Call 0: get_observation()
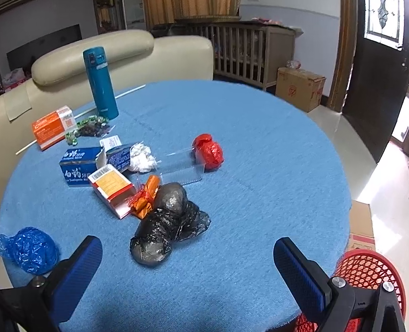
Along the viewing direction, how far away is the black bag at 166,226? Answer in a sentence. The depth of the black bag at 166,226 is 9.5 inches.
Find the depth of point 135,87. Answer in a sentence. Measured from the camera, point 135,87 is 31.1 inches away.
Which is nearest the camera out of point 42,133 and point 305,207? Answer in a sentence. Of point 42,133 and point 305,207, the shallower in depth is point 305,207.
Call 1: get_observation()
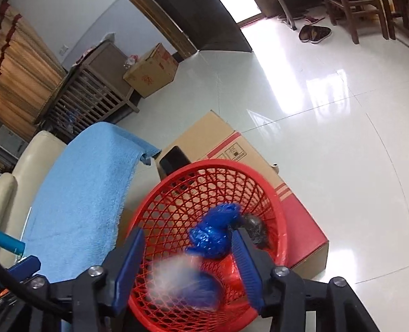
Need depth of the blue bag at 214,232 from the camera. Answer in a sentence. From the viewpoint of this photo, the blue bag at 214,232 is 12.1 inches away.
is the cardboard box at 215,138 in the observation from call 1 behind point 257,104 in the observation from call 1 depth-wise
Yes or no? No.
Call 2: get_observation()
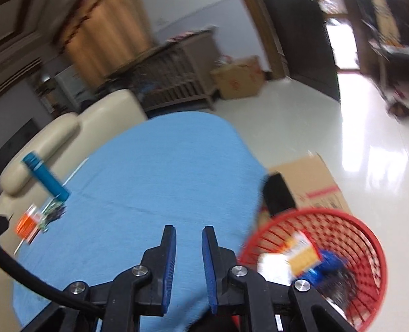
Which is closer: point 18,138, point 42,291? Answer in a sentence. Of point 18,138 and point 42,291, nearest the camera position is point 42,291.
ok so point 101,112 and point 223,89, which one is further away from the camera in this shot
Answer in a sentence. Measured from the camera, the farther of point 101,112 and point 223,89 is point 223,89.
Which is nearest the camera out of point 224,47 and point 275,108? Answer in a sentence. Looking at point 224,47 and point 275,108, the camera sits closer to point 275,108.
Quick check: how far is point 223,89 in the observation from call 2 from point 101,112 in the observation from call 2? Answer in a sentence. Taking depth into account, point 223,89 in the observation from call 2 and point 101,112 in the observation from call 2 are 62.4 inches apart.
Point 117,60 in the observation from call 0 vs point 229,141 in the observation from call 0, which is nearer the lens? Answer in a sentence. Of the two, point 117,60 in the observation from call 0 and point 229,141 in the observation from call 0, the one nearest the camera is point 229,141 in the observation from call 0.
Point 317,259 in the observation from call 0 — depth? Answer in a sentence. The photo places point 317,259 in the observation from call 0 at a depth of 9.4 inches.
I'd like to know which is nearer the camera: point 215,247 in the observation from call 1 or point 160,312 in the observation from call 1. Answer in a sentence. Looking at point 215,247 in the observation from call 1 and point 160,312 in the observation from call 1, what sits nearer the lens is point 160,312 in the observation from call 1.
